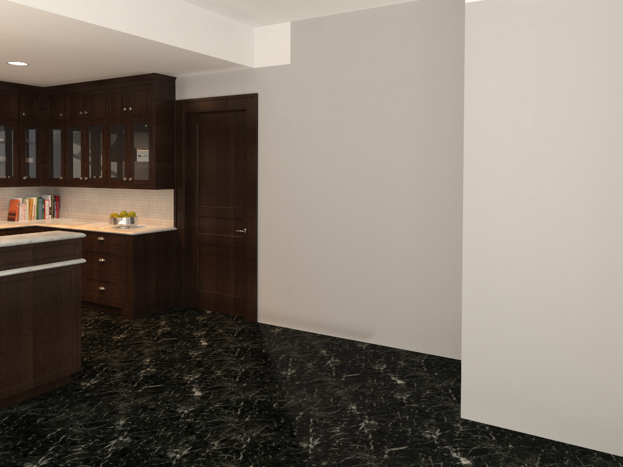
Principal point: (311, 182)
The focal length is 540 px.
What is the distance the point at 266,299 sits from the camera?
5.43 m

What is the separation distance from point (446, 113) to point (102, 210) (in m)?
4.45

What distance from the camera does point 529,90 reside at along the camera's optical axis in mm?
3136

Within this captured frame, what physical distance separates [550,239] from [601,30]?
119cm

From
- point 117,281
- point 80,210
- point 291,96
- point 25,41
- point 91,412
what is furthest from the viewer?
point 80,210

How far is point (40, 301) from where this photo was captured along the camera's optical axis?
3.62 meters

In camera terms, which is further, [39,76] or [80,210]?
[80,210]

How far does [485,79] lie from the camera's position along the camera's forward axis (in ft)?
10.7

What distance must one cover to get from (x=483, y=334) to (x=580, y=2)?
2.01 m

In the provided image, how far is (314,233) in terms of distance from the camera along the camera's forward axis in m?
5.12

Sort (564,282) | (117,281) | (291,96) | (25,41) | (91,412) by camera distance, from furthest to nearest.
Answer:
(117,281), (291,96), (25,41), (91,412), (564,282)

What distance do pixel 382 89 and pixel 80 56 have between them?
2.78m

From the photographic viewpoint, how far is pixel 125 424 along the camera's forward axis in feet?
10.7

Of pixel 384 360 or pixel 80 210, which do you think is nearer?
pixel 384 360

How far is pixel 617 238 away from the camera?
2.92 meters

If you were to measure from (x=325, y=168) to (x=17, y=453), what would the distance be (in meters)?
3.17

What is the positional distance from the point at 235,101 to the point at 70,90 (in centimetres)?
236

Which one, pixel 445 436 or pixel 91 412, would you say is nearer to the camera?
pixel 445 436

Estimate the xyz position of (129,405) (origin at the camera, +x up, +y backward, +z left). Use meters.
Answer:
(-1.46, -3.52, 1.20)

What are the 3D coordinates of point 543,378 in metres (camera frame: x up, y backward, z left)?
(-1.14, -3.12, -1.35)

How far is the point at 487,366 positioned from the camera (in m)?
3.29

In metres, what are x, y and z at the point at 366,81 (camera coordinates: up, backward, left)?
(0.91, -4.81, -0.49)

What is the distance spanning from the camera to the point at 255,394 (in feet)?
12.2
